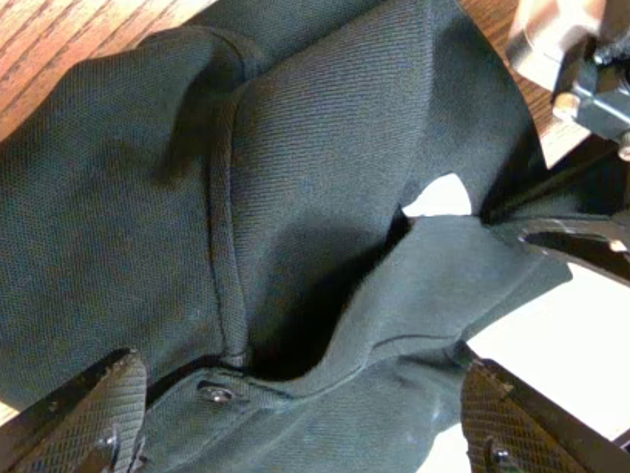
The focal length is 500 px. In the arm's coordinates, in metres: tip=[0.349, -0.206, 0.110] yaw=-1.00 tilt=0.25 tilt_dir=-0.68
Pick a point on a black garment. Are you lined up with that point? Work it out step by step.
Black garment: at (173, 226)
Spot straight below the gripper: (254, 230)
Gap right in the image ≈ -0.024 m
Gap up in the image ≈ -0.001 m
Image right, in the arm's axes = (cos(yaw), sin(yaw)) = (cos(-1.00), sin(-1.00)) = (0.540, -0.841)
Image up, in the arm's axes = (-sin(yaw), cos(yaw)) = (0.841, 0.540)
Move = gap right × image right + gap up × image up = -0.024 × (0.540, -0.841) + (-0.001) × (0.841, 0.540) = (-0.014, 0.020) m
Goal = tip + move = (0.349, -0.206) + (-0.014, 0.020) = (0.335, -0.186) m
Distance to move = √((-0.014)² + 0.020²) = 0.024 m
Lined up (within 0.02 m)? 0.024 ≥ 0.02, so no
